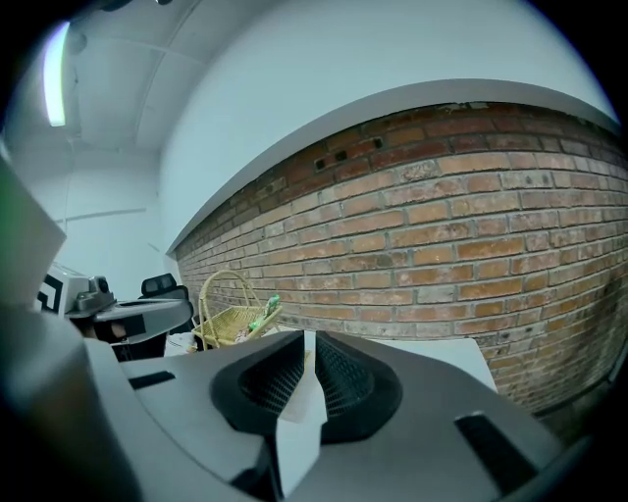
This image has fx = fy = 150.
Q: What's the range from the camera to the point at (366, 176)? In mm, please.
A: 394 mm.
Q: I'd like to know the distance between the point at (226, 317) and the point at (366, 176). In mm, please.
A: 589 mm.
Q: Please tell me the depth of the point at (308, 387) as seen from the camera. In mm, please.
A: 323 mm.
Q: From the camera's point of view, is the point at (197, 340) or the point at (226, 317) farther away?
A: The point at (197, 340).
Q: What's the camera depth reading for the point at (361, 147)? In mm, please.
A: 380 mm.
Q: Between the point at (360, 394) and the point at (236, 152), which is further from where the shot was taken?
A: The point at (236, 152).
